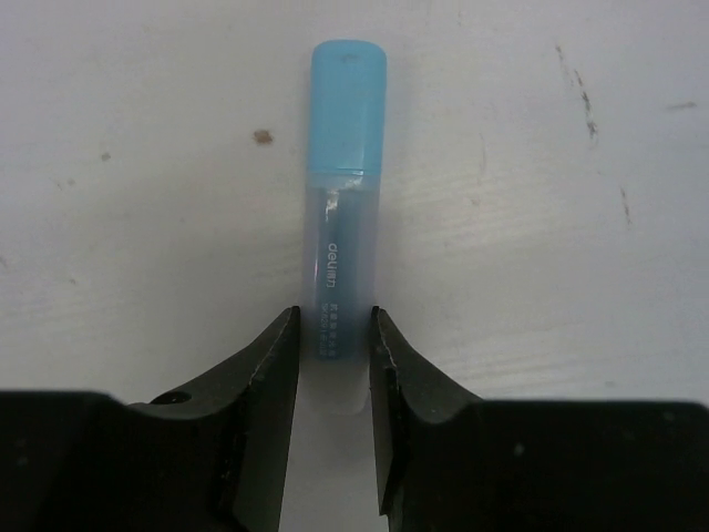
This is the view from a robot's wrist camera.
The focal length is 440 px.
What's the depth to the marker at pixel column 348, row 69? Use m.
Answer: 0.131 m.
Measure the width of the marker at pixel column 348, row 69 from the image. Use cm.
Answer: 2.2 cm.
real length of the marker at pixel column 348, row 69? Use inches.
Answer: 4.4 in.
